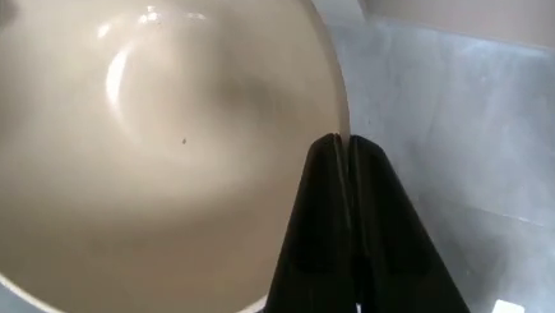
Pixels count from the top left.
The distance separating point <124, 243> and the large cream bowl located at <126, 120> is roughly 5.6 cm.
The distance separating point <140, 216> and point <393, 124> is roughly 60.4 cm.
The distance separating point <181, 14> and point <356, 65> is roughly 60.8 cm.
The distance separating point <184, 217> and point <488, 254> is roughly 65.3 cm.
